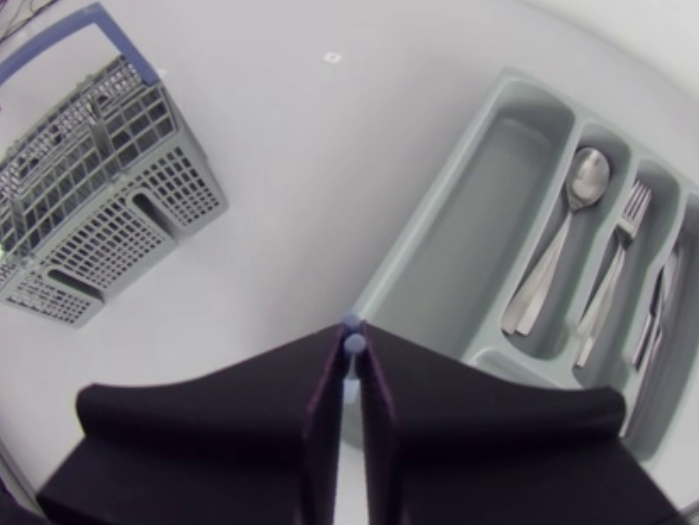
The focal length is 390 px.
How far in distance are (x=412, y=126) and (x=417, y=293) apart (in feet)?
0.56

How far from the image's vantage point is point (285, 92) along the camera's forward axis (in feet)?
1.28

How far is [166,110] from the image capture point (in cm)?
24.0

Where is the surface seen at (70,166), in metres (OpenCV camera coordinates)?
(-0.215, -0.068, 0.232)

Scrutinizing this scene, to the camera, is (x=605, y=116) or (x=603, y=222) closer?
(x=603, y=222)

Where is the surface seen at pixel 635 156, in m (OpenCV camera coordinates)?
(0.263, -0.092, 0.273)

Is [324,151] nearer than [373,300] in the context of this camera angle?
No

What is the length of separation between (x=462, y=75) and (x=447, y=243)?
0.681 ft

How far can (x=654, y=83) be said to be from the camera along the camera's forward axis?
37.3 cm

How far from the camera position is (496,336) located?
24.8 centimetres

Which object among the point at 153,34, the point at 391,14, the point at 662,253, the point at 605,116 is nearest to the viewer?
the point at 662,253

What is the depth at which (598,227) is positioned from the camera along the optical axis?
288 millimetres

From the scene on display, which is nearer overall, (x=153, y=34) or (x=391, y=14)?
(x=391, y=14)

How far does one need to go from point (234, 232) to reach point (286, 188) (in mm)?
63

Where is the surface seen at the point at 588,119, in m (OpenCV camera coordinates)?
(0.219, -0.127, 0.286)

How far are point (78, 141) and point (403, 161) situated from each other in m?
0.29

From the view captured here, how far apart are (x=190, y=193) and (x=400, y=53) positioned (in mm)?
287

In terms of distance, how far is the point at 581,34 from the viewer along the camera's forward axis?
40.5 cm

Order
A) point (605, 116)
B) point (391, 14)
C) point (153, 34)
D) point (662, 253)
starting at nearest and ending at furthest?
point (662, 253)
point (605, 116)
point (391, 14)
point (153, 34)

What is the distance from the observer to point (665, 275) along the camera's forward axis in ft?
0.93

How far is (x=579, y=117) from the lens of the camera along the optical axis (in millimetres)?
287

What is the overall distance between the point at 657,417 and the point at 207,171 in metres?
0.42

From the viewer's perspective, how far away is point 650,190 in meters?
0.29
